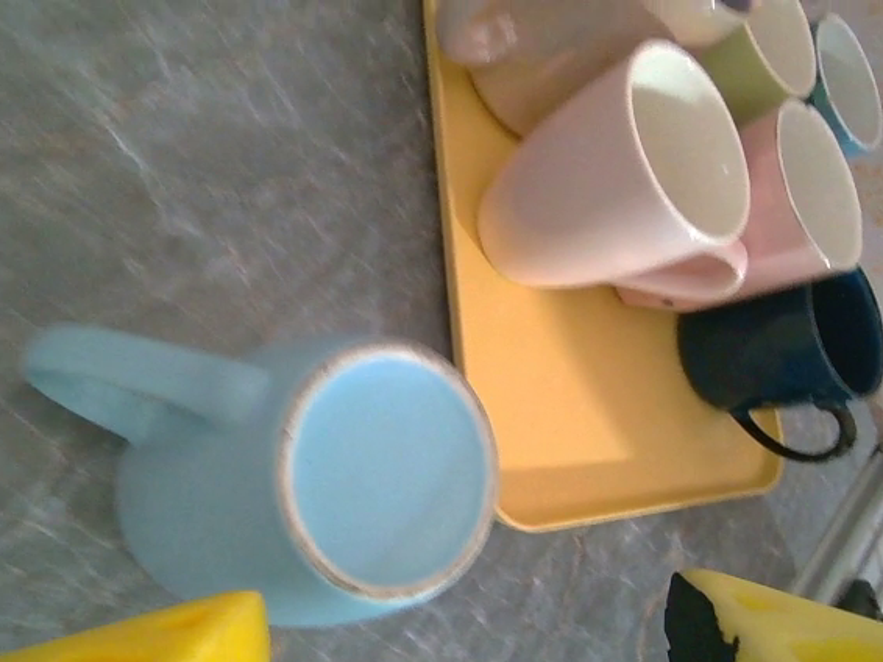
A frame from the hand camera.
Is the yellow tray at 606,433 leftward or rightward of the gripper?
right
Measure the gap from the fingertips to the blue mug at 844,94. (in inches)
16.2 in
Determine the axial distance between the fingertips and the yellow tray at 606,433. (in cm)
21.5 cm
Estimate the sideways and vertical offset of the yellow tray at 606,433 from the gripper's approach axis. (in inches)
right by 3.0 in, then down by 3.9 in
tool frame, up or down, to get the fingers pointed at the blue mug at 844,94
up
